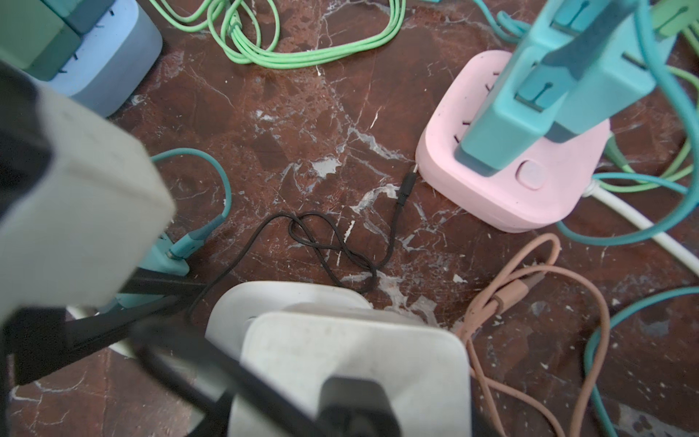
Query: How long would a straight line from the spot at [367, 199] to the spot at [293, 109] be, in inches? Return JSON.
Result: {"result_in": 3.7}
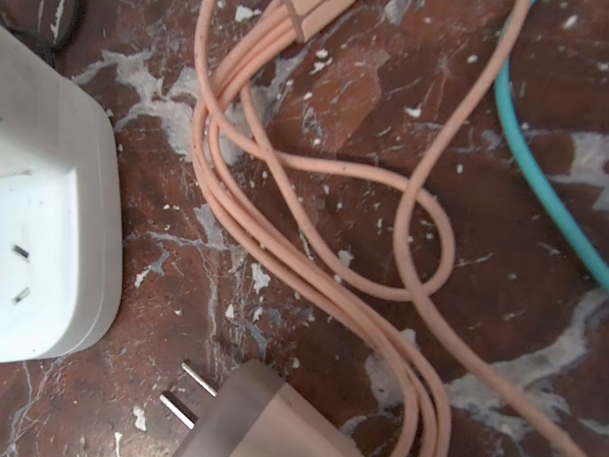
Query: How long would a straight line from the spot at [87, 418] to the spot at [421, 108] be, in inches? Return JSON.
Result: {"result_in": 6.2}
